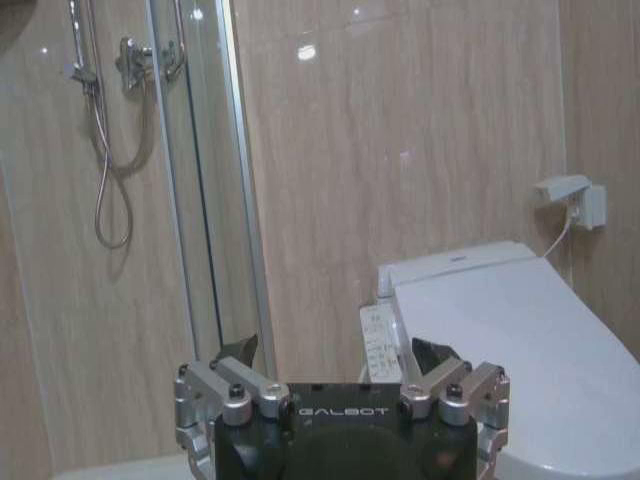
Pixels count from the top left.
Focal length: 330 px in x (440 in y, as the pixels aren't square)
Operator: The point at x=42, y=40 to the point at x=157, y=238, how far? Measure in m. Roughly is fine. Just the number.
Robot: 0.62
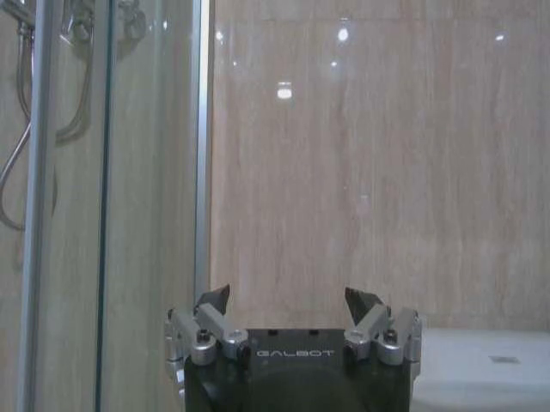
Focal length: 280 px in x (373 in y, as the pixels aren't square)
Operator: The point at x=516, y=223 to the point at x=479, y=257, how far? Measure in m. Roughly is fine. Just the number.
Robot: 0.11
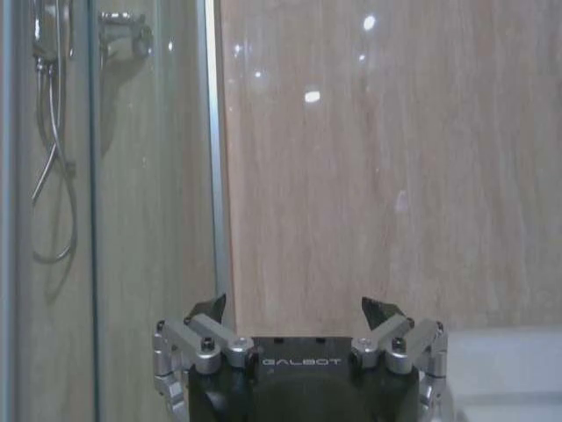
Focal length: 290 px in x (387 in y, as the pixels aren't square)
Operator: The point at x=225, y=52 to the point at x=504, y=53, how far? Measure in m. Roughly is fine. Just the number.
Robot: 0.66
